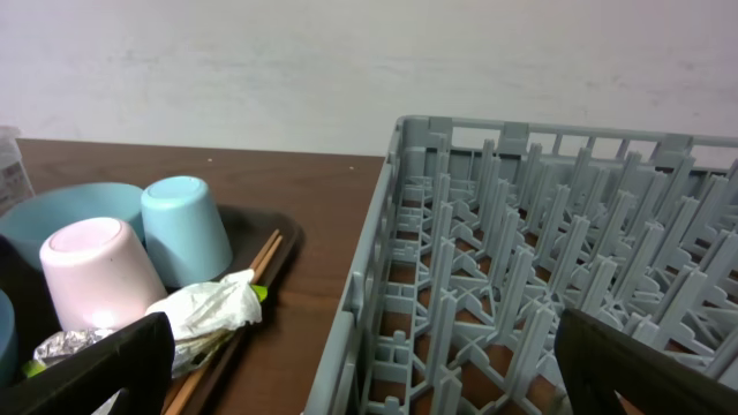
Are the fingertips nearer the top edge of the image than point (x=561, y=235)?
No.
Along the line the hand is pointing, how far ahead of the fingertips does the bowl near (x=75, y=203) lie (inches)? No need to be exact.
Around 11 inches.
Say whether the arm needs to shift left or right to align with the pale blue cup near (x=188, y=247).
Left.
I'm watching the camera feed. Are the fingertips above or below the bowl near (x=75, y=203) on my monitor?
Below.
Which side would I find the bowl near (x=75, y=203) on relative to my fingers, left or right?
Left.
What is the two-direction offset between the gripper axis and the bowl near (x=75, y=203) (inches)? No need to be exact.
12 inches left and 3 inches down.
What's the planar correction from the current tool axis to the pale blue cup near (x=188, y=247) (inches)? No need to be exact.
6 inches left and 4 inches down.
